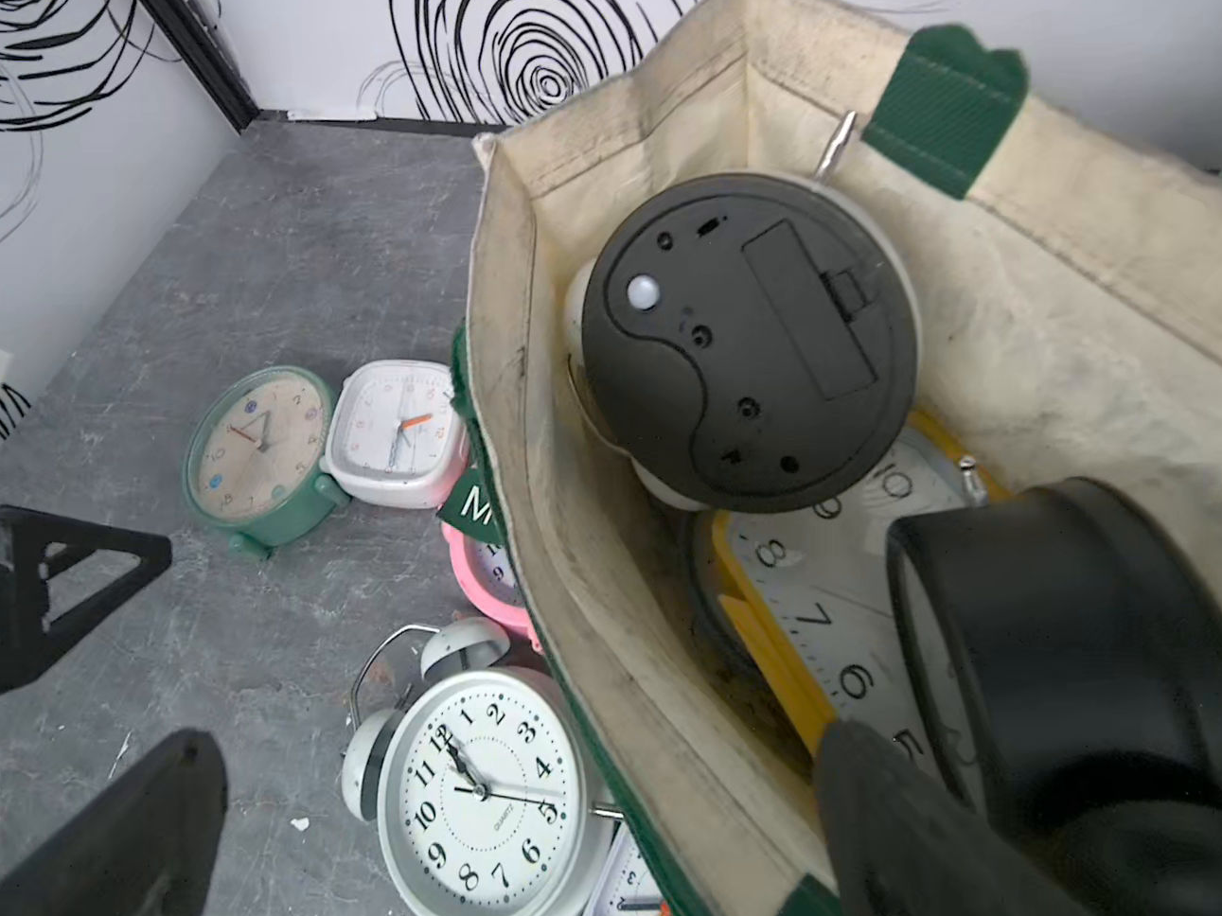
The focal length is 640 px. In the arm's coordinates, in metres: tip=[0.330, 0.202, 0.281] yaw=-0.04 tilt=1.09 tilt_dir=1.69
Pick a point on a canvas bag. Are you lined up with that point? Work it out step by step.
Canvas bag: at (1104, 341)
Where the gripper would land, going straight down: (594, 790)
Gap right in the picture ≈ 0.147 m
Gap up in the picture ≈ 0.102 m
Picture right, in the arm's axes = (cos(yaw), sin(yaw)) = (cos(-0.04), sin(-0.04)) = (0.999, -0.040)
Picture up, in the arm's axes = (-sin(yaw), cos(yaw)) = (0.040, 0.999)
Move = gap right × picture right + gap up × picture up = 0.147 × (0.999, -0.040) + 0.102 × (0.040, 0.999) = (0.151, 0.096) m
Goal = tip + move = (0.330, 0.202) + (0.151, 0.096) = (0.481, 0.298) m
Length of the move = √(0.151² + 0.096²) = 0.179 m
Lined up (within 0.02 m)? 0.179 ≥ 0.02, so no
